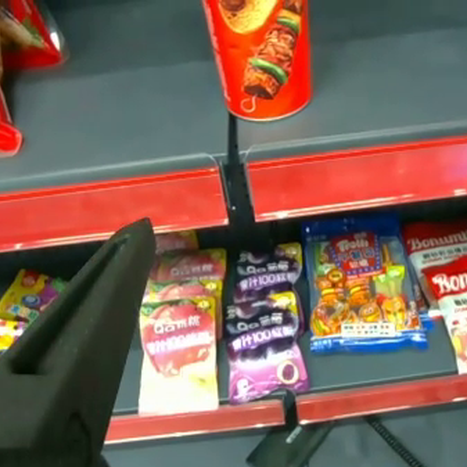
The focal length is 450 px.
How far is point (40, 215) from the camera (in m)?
0.311
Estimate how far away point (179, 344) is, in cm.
65.2
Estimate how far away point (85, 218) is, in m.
0.311
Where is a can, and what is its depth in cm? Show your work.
Position in the image: (258, 27)
Endpoints: (216, 61), (309, 57)
Apparent size = √((309 − 216)² + (61 − 57)²) = 93 px
Physical size ≈ 6.2 cm
Distance from the camera = focal length × physical size / apparent size = 450 × 6.2 / 93 = 30.0 cm
